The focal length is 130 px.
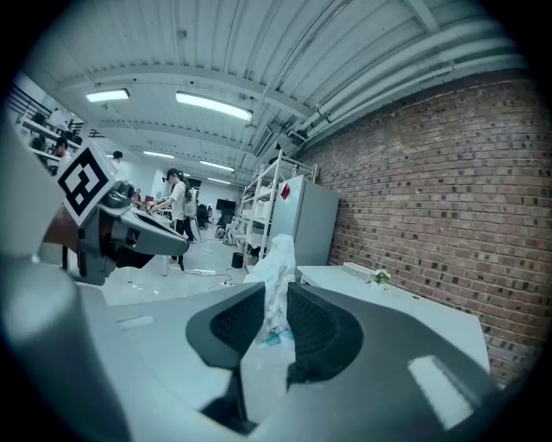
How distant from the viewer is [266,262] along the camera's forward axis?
0.113 meters

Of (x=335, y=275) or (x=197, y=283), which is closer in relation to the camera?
(x=335, y=275)

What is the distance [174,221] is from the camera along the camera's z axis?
1629mm

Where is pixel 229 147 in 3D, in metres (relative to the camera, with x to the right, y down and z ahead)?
(-1.296, -1.904, 3.112)

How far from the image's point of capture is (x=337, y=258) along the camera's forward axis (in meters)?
1.316

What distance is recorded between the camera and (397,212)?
0.831 m

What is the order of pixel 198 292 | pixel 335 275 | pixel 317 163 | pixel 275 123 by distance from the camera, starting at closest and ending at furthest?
1. pixel 335 275
2. pixel 198 292
3. pixel 317 163
4. pixel 275 123

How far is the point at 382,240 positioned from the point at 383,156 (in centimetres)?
78.3

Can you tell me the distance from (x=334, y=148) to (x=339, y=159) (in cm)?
24.2

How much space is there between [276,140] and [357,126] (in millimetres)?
1441

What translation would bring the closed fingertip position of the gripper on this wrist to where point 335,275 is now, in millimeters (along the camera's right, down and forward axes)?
(441, 381, 780)

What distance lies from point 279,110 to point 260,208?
1739mm

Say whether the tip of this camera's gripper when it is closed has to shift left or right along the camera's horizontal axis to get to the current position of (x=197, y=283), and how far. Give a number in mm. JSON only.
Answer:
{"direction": "left", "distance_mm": 1097}

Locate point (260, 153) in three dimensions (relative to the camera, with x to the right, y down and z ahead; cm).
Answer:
(-45.0, -160.5, 299.6)

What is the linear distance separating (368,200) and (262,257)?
135.0cm

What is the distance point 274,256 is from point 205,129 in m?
3.846

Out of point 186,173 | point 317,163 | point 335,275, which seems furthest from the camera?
point 186,173

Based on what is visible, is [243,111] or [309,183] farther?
[243,111]

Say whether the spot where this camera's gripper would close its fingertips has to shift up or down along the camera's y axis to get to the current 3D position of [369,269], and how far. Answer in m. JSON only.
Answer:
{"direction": "down", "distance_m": 0.357}

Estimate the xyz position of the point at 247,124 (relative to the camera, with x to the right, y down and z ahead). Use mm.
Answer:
(-495, -1529, 1829)

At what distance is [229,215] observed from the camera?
13.842ft

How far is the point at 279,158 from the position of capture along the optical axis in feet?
5.234

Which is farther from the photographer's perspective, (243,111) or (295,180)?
(243,111)

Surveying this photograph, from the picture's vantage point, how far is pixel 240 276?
79.91 inches

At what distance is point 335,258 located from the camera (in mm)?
1333

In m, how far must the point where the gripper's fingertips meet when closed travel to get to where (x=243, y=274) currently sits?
2.338

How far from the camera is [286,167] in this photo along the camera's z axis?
1831 millimetres
